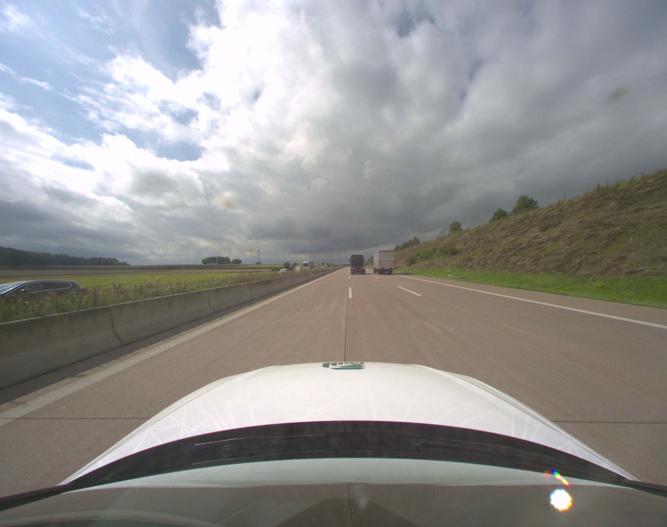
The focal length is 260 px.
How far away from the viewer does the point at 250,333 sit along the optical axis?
5937mm

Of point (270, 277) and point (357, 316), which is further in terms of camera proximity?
point (270, 277)

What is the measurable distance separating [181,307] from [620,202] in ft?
108

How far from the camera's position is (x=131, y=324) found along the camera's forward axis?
18.4 ft

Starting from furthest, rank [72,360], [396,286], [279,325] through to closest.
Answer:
[396,286] → [279,325] → [72,360]

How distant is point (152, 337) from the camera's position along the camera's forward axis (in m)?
5.84

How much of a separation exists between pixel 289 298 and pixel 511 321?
351 inches

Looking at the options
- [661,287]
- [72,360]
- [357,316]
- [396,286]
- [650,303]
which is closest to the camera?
[72,360]

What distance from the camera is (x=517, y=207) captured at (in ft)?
154

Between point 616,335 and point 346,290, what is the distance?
11.9m

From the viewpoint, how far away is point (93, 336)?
4.84 m

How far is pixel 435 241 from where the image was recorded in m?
78.6

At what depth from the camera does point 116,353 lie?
4.82m

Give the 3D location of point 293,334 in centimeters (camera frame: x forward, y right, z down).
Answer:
(581, -89, 158)

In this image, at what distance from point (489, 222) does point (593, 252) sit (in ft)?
112

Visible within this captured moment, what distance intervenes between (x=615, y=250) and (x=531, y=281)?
4.86 m

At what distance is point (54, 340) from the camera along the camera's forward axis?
13.8 feet

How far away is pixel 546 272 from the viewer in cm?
1927

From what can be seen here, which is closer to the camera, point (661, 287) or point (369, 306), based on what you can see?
point (369, 306)

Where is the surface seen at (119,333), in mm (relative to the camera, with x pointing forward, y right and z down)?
(5281, -4290, 1383)

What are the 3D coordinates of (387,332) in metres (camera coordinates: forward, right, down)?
(5.79, 1.22, 1.54)

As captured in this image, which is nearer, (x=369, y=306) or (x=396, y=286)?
(x=369, y=306)

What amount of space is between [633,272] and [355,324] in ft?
56.3
